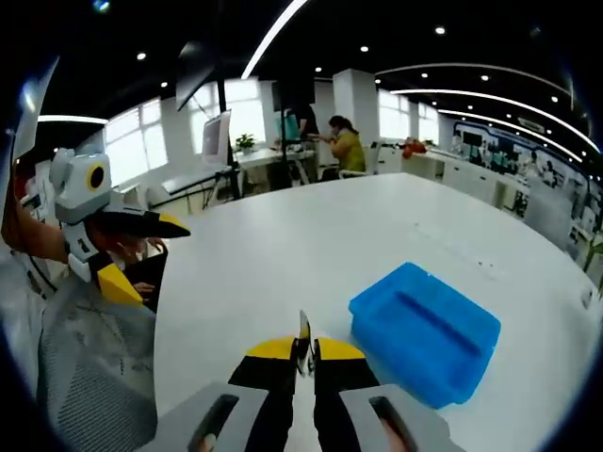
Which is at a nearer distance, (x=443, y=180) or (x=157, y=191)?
(x=443, y=180)

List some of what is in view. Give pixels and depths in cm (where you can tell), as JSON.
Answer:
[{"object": "tweezers", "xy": [303, 328]}, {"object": "container", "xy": [424, 330], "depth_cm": 20.3}]

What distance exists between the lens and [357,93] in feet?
9.604

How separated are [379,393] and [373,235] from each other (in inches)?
15.68

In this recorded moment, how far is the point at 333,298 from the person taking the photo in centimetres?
27.8

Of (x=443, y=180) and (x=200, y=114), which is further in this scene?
(x=200, y=114)

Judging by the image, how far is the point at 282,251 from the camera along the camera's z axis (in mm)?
390

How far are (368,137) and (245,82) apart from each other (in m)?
2.933

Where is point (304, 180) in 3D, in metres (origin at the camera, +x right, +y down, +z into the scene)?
(0.011, -0.700, 2.266)

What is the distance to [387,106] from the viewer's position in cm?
419.7

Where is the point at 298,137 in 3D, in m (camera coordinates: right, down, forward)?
(-0.050, -0.905, 1.582)

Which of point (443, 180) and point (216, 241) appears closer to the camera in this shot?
point (216, 241)

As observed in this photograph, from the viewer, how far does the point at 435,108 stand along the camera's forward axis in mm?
4478

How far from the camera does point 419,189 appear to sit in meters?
0.724

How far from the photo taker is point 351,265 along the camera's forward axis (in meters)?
0.340

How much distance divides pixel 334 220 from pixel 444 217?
0.347m

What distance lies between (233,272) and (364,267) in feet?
0.762

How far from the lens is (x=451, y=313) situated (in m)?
0.192
